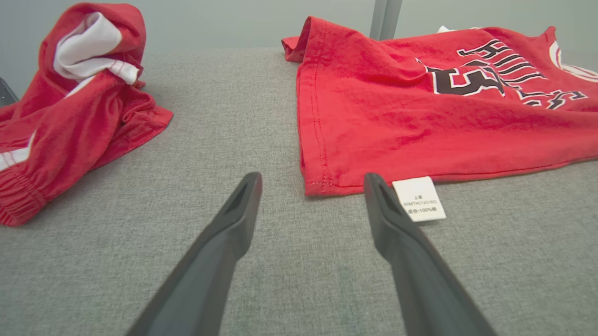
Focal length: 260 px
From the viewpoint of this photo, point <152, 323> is 0.055 m away.
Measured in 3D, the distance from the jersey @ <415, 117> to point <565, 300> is 0.151 m.
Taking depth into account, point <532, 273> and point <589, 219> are 0.072 m apart.
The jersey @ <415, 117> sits 0.212 m from the camera.
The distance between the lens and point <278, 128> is 0.222 m.
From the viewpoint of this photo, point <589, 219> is 0.161 m away.
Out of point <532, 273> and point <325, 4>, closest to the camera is point <532, 273>.
